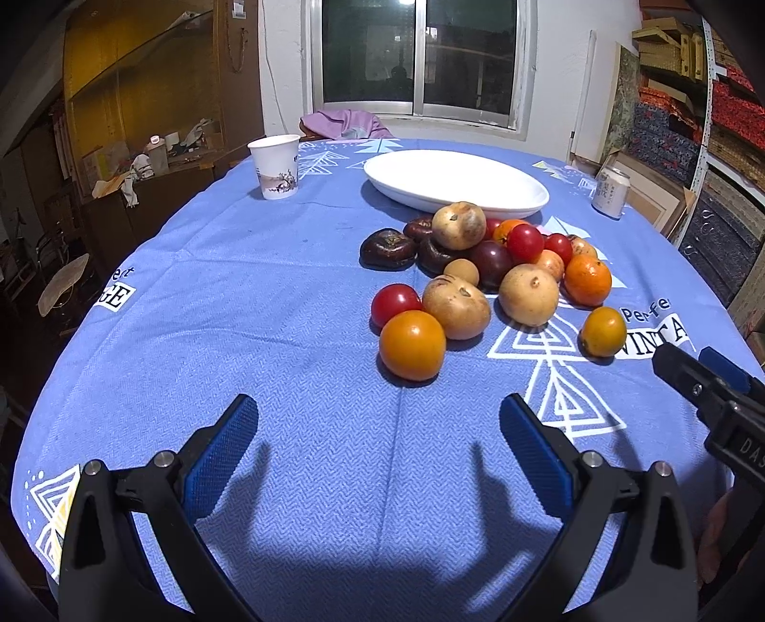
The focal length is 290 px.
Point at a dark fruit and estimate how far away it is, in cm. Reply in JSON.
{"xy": [386, 249], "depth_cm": 23.7}
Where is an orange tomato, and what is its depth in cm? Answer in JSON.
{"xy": [412, 339], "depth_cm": 14.9}
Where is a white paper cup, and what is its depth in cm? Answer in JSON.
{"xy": [275, 154], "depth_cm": 32.2}
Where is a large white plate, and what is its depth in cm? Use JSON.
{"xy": [426, 180], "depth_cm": 40.4}
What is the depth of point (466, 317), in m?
0.171
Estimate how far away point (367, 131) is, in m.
1.033
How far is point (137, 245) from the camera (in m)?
1.083
